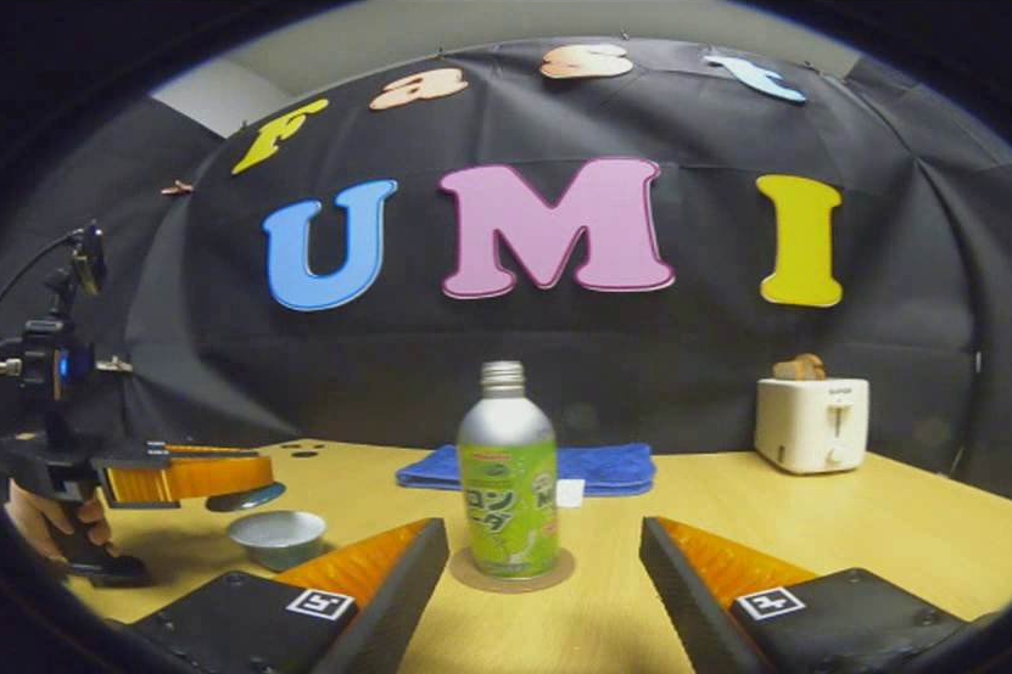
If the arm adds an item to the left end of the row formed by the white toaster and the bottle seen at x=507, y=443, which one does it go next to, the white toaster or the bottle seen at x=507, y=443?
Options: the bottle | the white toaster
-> the bottle
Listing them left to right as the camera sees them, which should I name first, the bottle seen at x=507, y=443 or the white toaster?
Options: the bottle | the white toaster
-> the bottle
